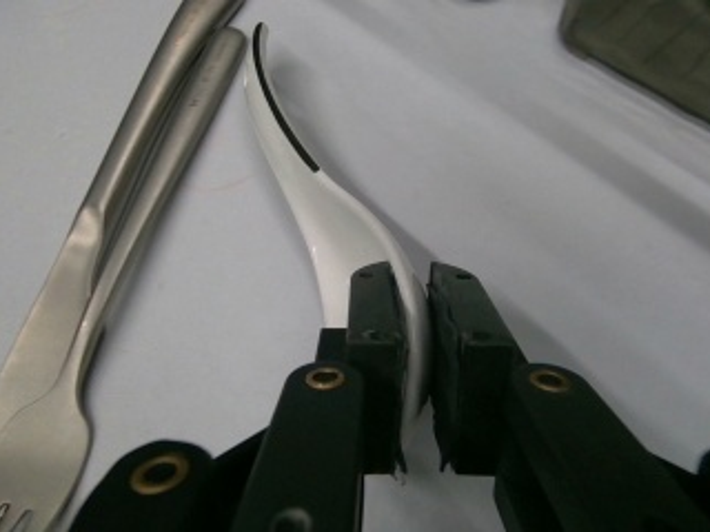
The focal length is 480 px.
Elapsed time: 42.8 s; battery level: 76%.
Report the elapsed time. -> The elapsed time is 42.8 s.
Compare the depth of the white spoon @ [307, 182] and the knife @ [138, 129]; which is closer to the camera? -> The white spoon.
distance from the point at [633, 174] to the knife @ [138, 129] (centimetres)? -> Approx. 14.8 cm.
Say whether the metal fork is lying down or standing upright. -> The metal fork is lying down on the white surface.
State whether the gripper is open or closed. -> The gripper is mostly closed, with its jaws on either side of a white utensil.
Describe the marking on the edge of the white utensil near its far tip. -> A thin black stripe runs along its edge.
